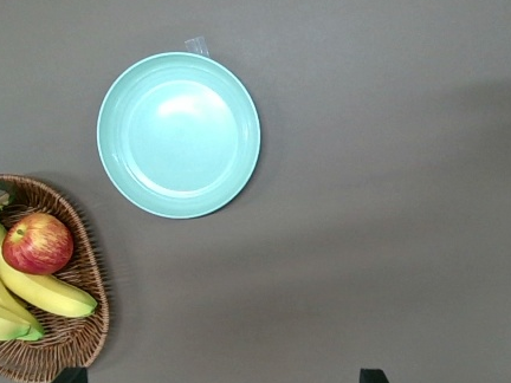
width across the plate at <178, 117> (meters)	0.197
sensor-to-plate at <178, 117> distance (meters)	0.565
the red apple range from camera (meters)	0.528
